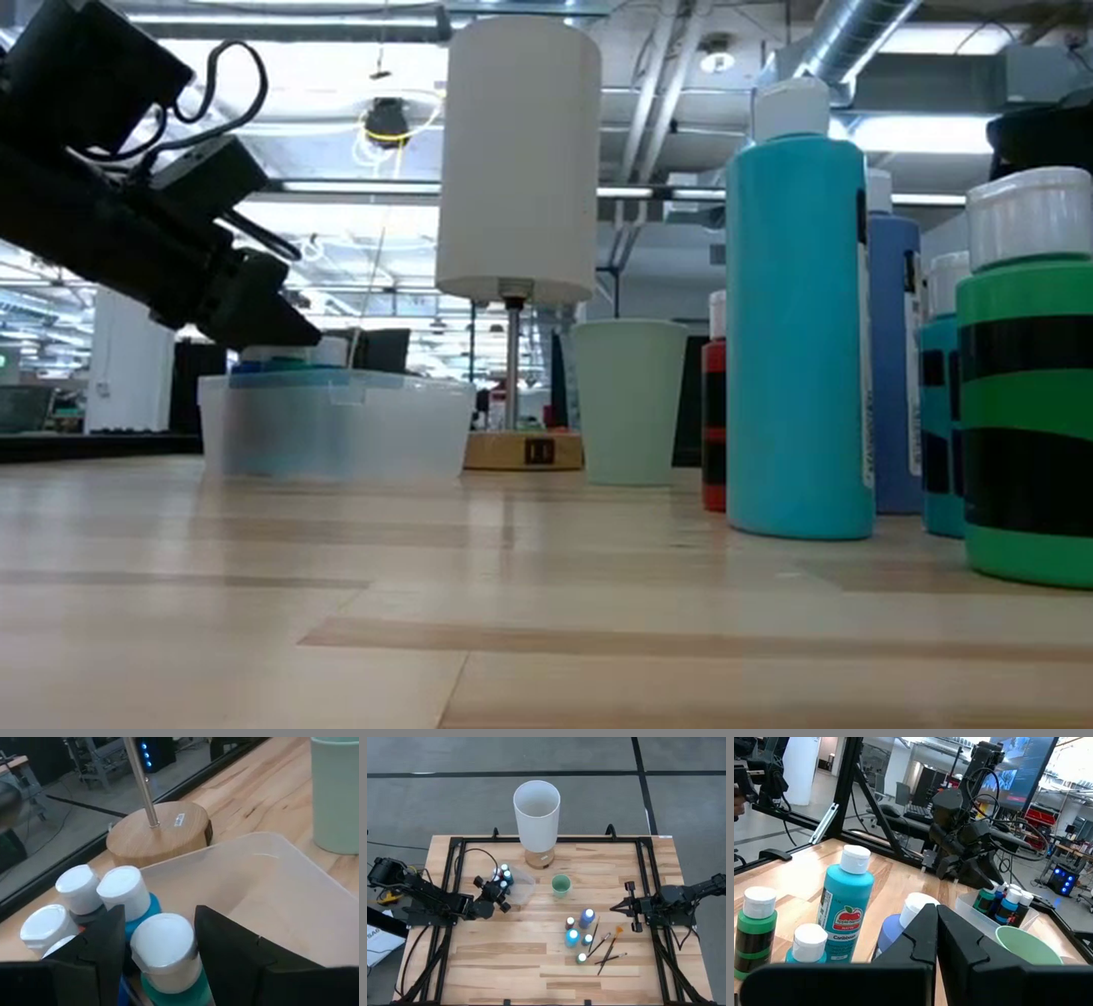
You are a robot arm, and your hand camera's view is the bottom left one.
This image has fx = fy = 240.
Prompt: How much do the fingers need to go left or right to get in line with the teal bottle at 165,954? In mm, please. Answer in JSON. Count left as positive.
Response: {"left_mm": 2}

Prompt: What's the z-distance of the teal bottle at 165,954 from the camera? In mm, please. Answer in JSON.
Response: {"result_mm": 94}

